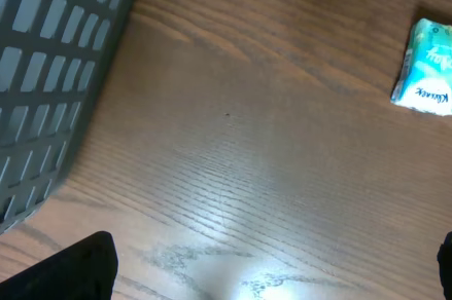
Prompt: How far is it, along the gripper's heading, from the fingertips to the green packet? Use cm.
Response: 20.9

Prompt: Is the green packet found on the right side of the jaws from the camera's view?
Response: Yes.

